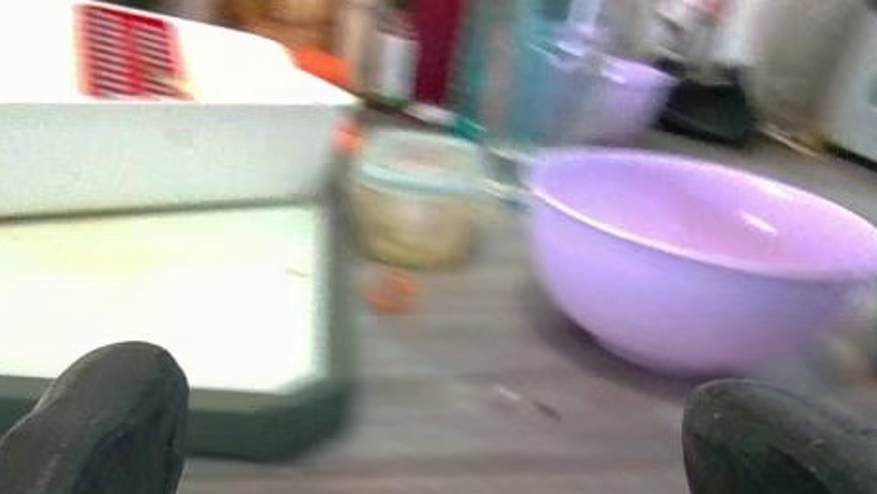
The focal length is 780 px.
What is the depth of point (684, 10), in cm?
72.9
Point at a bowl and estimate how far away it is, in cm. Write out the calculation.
Location: (697, 269)
Edge pixels: (530, 230), (851, 306)
Span in the image = √((851 - 530)² + (306 - 230)²) = 330 px
Actual span ≈ 11.4 cm
Depth = focal length × actual span / span in the image = 780 × 11.4 / 330 = 26.9 cm
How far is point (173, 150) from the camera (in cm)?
32.0
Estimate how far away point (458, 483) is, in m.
0.22
